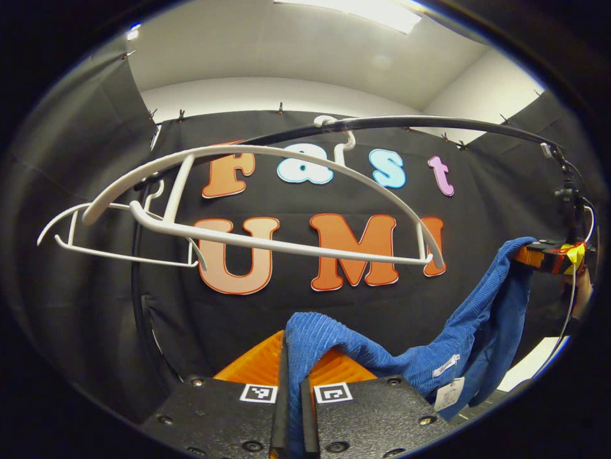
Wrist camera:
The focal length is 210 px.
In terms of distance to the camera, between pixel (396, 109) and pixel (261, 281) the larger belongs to pixel (396, 109).
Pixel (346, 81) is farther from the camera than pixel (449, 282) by 0.916 m.
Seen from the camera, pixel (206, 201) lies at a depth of 0.726 m.
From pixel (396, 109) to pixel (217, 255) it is 2.294 m.
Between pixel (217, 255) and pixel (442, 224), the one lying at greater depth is pixel (442, 224).
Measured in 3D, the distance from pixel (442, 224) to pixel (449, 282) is 0.304 m.
